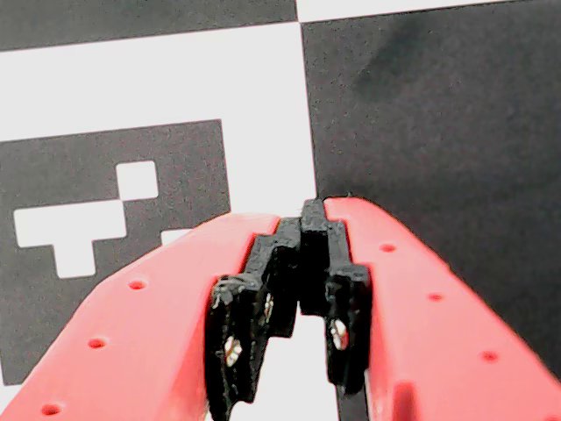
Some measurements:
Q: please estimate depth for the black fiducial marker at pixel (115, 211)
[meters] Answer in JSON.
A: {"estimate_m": 0.071}
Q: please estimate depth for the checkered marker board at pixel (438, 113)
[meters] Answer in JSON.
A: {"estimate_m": 0.070}
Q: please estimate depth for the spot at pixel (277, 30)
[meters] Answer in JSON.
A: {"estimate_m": 0.069}
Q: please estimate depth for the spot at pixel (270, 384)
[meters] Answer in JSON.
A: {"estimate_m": 0.073}
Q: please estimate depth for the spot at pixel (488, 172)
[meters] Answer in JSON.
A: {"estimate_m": 0.070}
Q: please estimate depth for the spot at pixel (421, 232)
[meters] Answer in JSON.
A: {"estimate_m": 0.071}
